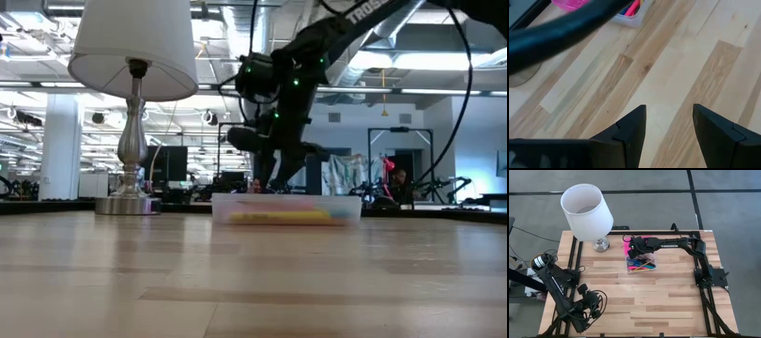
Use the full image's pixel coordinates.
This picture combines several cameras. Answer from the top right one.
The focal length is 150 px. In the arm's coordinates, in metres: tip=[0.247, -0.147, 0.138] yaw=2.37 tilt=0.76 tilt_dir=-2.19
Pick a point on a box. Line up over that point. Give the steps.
Box: at (628, 11)
Going straight down, the gripper lands at: (676, 132)
Offset right in the picture ≈ -0.094 m
Offset up in the picture ≈ 0.266 m
Picture right, in the arm's axes = (cos(yaw), sin(yaw)) = (cos(2.37), sin(2.37)) = (-0.717, 0.697)
Picture up, in the arm's axes = (-sin(yaw), cos(yaw)) = (-0.697, -0.717)
Move = offset right × picture right + offset up × picture up = -0.094 × (-0.717, 0.697) + 0.266 × (-0.697, -0.717) = (-0.118, -0.256) m
Goal = tip + move = (0.247, -0.147) + (-0.118, -0.256) = (0.129, -0.403) m
Length of the move = √((-0.118)² + (-0.256)²) = 0.282 m
Lined up before the move (within 0.02 m)? 0.282 ≥ 0.02, so no
